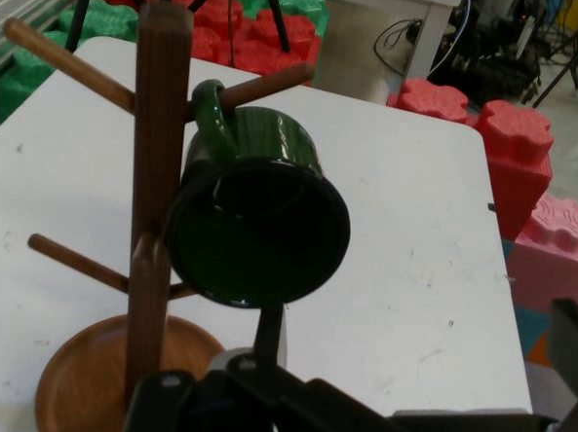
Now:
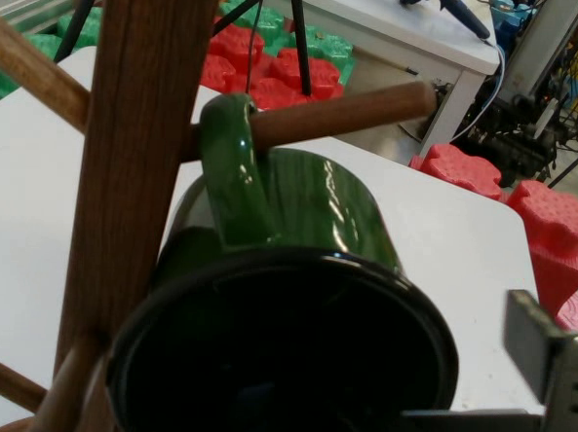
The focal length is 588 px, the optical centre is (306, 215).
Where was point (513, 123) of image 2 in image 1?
[494, 46]
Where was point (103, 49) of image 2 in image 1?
[139, 71]
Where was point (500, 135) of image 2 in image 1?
[483, 60]
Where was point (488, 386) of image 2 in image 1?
[450, 270]
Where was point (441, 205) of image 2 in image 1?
[409, 134]
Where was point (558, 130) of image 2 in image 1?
[540, 47]
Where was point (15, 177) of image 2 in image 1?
[57, 157]
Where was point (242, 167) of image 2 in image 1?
[217, 121]
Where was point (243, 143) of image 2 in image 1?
[216, 108]
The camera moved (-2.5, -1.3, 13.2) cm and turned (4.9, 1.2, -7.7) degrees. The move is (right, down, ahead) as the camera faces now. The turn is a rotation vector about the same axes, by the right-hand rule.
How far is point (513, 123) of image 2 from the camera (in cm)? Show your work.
Same point in image 1: (494, 46)
Lens distortion: small
Corrected for the turn = (494, 46) rotated by (-4.9, -1.2, 7.7) degrees = (494, 125)
Parallax in x = 494 - 513 = -19 px
Pixels from centre = 494 - 306 = 188 px
Depth = (focal length × move right - pixels from centre × move ahead) / parallax = (588 × (-2.5) - 188 × 13.2) / (-19) = (-1470 - 2481.6) / (-19) = -3951.6 / (-19) = 208.0 cm
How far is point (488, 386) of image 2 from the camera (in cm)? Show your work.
Same point in image 1: (450, 270)
Lens distortion: small
Corrected for the turn = (450, 270) rotated by (-4.9, -1.2, 7.7) degrees = (427, 339)
Parallax in x = 427 - 488 = -61 px
Pixels from centre = 427 - 306 = 121 px
Depth = (focal length × move right - pixels from centre × move ahead) / parallax = (588 × (-2.5) - 121 × 13.2) / (-61) = (-1470 - 1597.2) / (-61) = -3067.2 / (-61) = 50.3 cm
